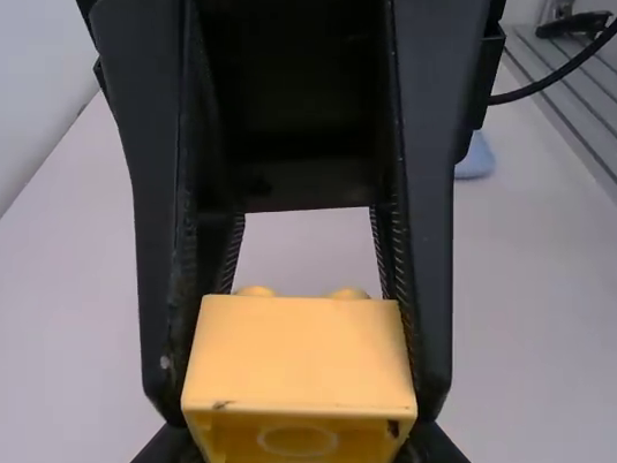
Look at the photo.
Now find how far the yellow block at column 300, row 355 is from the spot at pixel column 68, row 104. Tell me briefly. Best guess: 74.7 cm.
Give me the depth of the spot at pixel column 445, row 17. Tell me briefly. 8.0 cm from the camera.
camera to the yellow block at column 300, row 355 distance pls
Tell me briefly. Its depth is about 6.3 cm.
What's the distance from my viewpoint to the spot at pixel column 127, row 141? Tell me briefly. Looks like 7.5 cm.
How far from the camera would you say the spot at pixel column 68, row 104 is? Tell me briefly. 67.9 cm or so.
